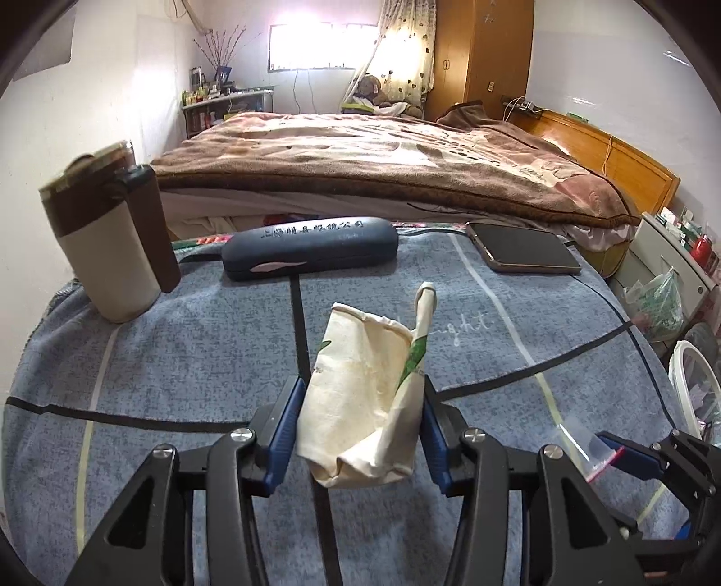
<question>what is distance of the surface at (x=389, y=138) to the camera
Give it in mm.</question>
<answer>915 millimetres.</answer>
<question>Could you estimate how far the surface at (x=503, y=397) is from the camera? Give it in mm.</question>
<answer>150 millimetres.</answer>
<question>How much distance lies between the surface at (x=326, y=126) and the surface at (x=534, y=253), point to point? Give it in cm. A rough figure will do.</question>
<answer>112 centimetres.</answer>
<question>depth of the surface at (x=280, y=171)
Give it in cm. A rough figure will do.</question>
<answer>47 centimetres.</answer>
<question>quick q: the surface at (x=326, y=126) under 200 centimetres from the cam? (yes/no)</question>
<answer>Yes.</answer>
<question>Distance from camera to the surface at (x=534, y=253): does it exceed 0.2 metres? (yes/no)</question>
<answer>Yes.</answer>
